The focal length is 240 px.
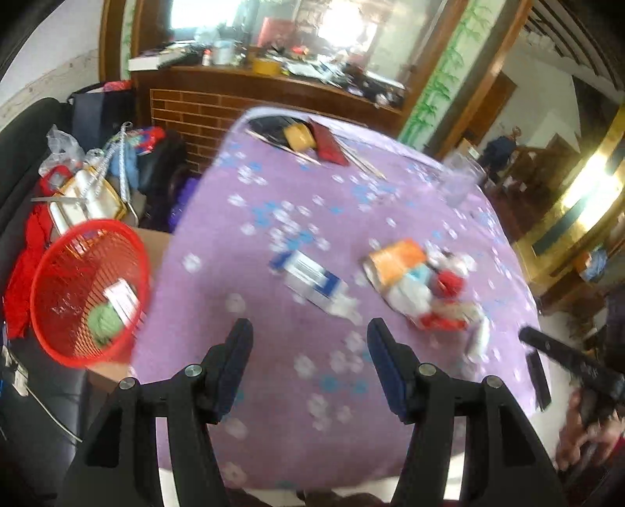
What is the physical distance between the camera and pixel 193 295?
0.27m

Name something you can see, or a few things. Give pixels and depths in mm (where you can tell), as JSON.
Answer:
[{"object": "green cloth", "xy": [103, 323]}, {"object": "table", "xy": [273, 429], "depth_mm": 211}, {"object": "black sofa", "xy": [23, 163]}, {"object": "white box", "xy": [123, 298], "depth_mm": 310}, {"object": "blue-and-white carton", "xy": [312, 279], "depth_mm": 296}]

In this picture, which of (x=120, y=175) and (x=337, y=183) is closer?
(x=337, y=183)

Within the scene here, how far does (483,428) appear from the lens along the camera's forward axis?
0.04 meters

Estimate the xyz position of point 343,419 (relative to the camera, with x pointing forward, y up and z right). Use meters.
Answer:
(0.237, -0.187, 0.039)

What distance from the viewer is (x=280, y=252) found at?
1.141ft

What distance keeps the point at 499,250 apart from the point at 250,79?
1.02 meters

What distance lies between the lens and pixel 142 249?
0.809 feet

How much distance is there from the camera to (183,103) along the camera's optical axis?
75.0 cm

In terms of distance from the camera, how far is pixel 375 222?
0.45m

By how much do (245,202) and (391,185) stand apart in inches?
14.23

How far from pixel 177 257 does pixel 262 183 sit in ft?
0.69

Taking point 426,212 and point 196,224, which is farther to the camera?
point 426,212

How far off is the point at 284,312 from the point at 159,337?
0.528 feet

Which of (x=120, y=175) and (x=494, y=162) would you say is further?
(x=494, y=162)

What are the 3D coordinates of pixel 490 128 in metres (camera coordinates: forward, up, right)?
(3.225, 2.641, 3.584)

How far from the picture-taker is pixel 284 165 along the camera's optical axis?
0.47 m

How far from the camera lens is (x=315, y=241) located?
378mm
